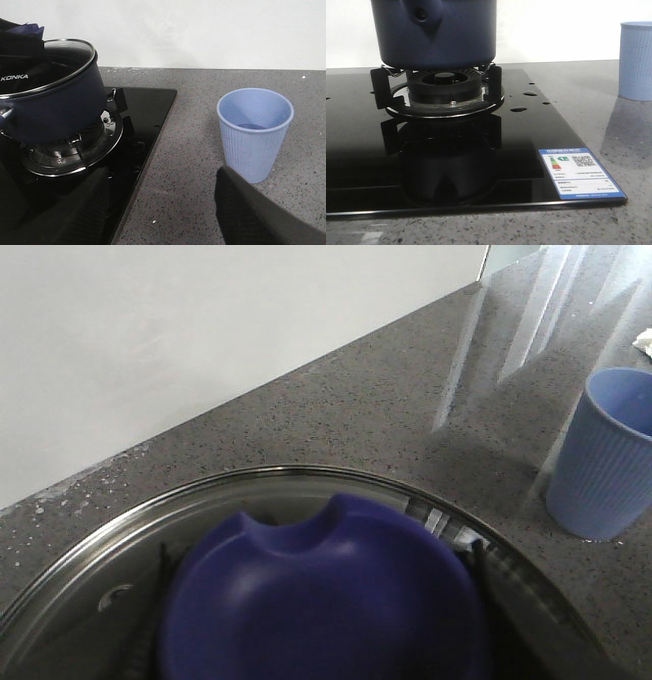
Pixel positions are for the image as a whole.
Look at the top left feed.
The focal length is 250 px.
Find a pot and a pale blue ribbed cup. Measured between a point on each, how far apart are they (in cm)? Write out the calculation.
Pot: pixel (48, 104), depth ≈ 31.2 cm
Pale blue ribbed cup: pixel (255, 132), depth ≈ 26.2 cm
Difference in the image plane ≈ 23.9 cm
Depth difference = 31.2 − 26.2 = 5.0 cm
Total distance = √(difference in the image plane² + depth difference²) = √(23.9² + 5.0²) = 24.4 cm
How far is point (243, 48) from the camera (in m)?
0.54
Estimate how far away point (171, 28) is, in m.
0.55
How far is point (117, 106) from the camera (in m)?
0.46
